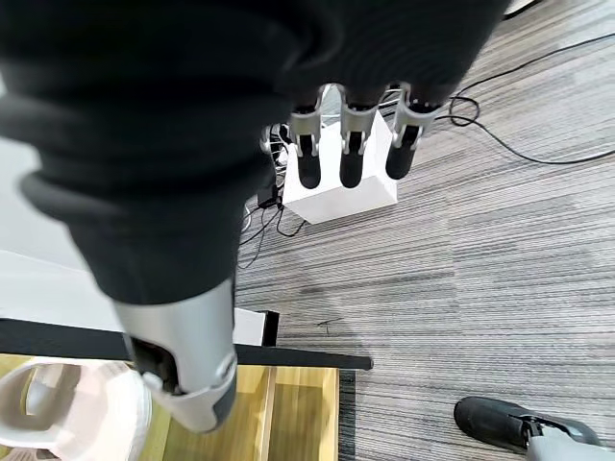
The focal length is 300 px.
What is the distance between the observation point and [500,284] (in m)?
0.57

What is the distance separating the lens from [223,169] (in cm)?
4.9

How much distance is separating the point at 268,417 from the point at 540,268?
1.727ft

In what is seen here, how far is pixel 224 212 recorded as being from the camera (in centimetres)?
5.1

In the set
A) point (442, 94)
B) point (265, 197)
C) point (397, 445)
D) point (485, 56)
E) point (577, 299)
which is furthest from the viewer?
point (265, 197)

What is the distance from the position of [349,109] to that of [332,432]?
0.58m

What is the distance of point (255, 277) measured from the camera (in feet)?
3.14

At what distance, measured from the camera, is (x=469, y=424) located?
503 millimetres

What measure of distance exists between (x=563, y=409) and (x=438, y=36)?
2.046 feet

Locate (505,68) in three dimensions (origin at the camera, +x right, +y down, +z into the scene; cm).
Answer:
(49.9, -42.2, 71.9)

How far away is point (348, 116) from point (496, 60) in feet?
2.78

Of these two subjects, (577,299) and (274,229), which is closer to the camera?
(577,299)

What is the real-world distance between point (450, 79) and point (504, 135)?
73.7cm

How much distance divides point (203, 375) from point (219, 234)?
0.095 ft

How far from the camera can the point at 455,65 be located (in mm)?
78

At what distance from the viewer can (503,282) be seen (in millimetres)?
567

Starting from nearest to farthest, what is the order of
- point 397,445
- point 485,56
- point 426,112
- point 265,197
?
point 426,112, point 397,445, point 485,56, point 265,197

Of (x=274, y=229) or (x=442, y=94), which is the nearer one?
(x=442, y=94)

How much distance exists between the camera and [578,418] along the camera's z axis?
0.45 m

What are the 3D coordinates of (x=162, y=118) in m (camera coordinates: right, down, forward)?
(-0.018, -0.017, 0.041)

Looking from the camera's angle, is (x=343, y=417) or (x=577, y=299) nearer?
(x=577, y=299)

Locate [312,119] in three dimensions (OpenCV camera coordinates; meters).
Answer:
(0.008, -0.059, 0.140)

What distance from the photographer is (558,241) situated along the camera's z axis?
54.1 centimetres
